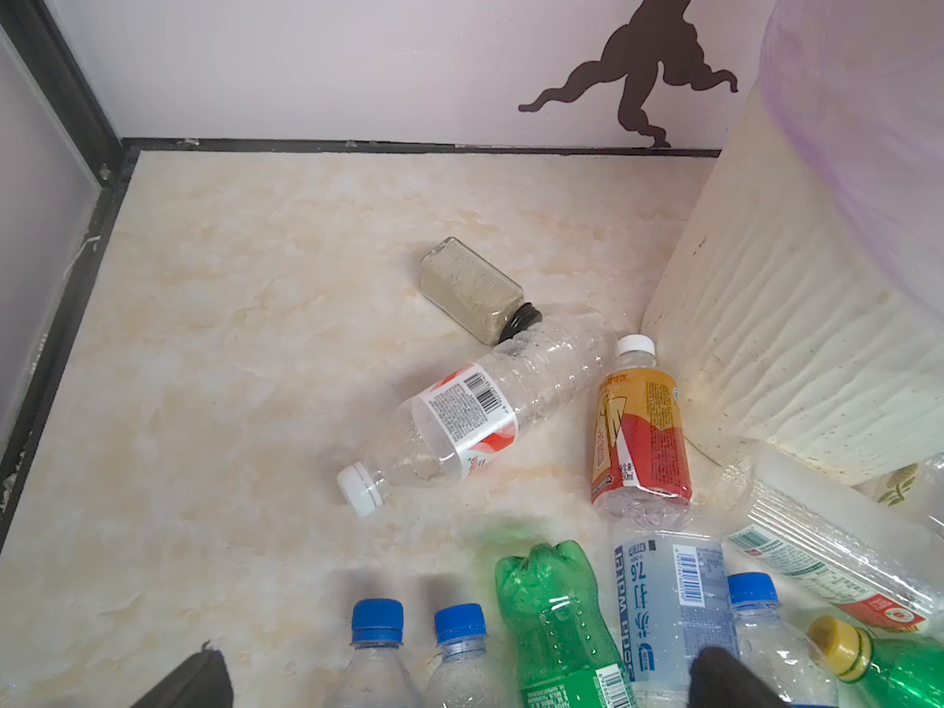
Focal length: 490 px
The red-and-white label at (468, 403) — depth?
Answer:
Approximately 32 centimeters
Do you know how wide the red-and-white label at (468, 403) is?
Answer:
Approximately 5 centimeters
